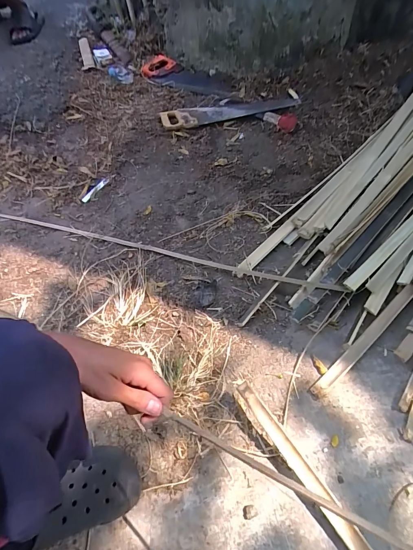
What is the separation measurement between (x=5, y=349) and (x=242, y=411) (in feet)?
1.600

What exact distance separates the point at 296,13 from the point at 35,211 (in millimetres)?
1159

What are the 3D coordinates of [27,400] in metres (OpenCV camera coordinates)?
(-0.131, 0.092, 0.230)

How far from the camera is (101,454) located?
574 mm

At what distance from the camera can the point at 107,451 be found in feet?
1.908

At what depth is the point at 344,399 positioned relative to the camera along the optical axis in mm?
619

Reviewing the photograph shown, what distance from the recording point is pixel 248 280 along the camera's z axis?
0.800 m

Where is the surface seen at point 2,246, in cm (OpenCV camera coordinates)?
(-61.1, -8.5, 94.1)

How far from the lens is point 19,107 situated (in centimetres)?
131.8

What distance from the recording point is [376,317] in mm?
696

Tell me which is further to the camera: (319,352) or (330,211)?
(330,211)

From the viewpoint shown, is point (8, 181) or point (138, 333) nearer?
point (138, 333)

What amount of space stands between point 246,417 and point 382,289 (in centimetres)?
40.2

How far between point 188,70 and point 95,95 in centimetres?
44.0

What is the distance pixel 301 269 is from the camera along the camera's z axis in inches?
32.33

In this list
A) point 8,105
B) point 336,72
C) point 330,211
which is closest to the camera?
point 330,211

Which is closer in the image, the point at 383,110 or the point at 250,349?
the point at 250,349

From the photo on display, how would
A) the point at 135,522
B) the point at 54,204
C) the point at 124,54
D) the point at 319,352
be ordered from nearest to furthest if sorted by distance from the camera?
the point at 135,522
the point at 319,352
the point at 54,204
the point at 124,54

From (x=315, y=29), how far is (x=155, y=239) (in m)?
0.989

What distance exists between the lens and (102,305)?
30.28 inches

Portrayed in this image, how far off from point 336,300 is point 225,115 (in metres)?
0.829

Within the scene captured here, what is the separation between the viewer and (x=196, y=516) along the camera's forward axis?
52.9cm

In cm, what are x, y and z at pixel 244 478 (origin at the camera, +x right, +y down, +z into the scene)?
(6.7, 35.8, 55.2)
